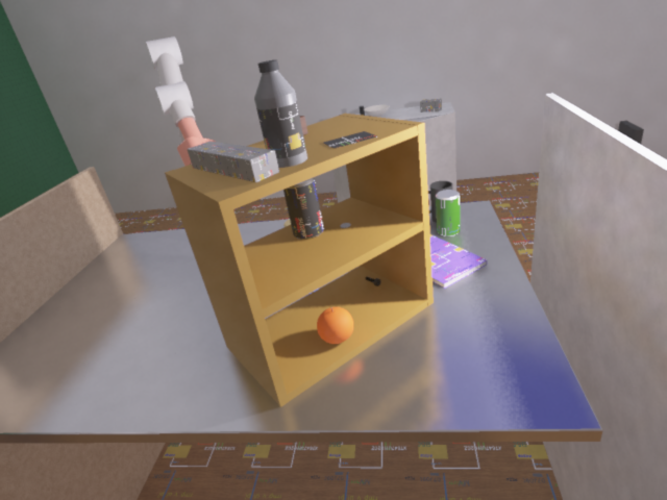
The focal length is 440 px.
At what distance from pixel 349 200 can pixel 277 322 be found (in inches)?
13.18

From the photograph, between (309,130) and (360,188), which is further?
(360,188)

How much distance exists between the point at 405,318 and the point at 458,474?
88.7 centimetres

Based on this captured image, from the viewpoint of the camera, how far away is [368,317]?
0.969 metres

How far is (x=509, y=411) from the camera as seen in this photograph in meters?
0.724

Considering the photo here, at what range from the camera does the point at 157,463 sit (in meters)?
1.748

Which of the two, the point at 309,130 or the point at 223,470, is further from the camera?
the point at 223,470

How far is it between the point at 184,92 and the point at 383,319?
2.414 ft

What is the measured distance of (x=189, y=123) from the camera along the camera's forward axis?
1.079 m

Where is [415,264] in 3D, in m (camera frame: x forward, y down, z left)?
(0.973, 0.031, -0.183)

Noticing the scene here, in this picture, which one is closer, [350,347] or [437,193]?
[350,347]

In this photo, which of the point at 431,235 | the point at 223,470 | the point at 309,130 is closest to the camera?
the point at 309,130

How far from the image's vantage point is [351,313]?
0.991m

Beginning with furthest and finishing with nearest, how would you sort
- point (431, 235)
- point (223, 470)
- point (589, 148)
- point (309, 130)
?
1. point (223, 470)
2. point (431, 235)
3. point (589, 148)
4. point (309, 130)

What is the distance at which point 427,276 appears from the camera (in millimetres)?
962

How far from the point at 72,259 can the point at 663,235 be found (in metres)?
1.550

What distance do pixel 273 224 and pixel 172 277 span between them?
1.280 ft

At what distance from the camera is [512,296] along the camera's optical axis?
984mm

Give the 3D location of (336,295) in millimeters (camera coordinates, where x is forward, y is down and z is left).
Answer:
(1061, 110, -6)

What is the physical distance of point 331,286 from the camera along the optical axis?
1095 mm

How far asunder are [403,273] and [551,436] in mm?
448

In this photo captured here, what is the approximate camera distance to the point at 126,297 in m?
1.241

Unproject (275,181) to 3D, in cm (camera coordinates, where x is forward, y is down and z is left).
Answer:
(65.3, -10.2, 8.7)
